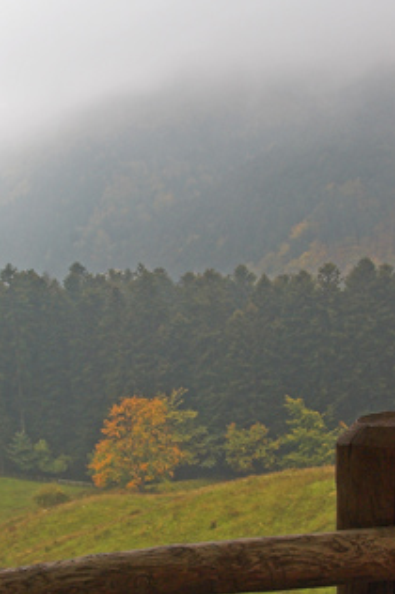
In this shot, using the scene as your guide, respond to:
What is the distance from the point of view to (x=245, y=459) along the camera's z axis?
71.3 meters

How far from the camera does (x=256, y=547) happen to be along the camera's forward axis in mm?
2466

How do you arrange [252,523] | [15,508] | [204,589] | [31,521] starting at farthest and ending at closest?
[15,508]
[31,521]
[252,523]
[204,589]

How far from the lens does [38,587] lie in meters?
2.37

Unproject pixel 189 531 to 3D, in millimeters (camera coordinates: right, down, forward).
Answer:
(-301, 8408, 28496)

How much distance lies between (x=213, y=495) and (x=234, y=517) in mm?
4052

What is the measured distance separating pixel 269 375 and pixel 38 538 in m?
46.2

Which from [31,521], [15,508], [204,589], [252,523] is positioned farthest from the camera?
[15,508]

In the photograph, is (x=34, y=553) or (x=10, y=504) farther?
(x=10, y=504)

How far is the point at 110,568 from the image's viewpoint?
240 centimetres

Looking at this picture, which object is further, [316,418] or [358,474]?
[316,418]

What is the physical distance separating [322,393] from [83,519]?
46.3 meters

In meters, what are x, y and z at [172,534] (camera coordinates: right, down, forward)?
(-0.90, 8.51, 28.36)

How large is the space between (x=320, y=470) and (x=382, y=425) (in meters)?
30.4

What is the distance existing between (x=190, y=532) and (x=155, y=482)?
42.5 metres

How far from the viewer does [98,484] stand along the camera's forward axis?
69.9m

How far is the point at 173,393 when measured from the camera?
78614 millimetres

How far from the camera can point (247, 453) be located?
2831 inches

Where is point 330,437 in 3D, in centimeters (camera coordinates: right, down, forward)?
(1158, 1234, 7044)

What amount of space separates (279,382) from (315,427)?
7.58 m

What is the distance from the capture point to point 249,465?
71.0 m

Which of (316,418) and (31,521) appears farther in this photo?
(316,418)

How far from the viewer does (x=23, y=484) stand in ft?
240
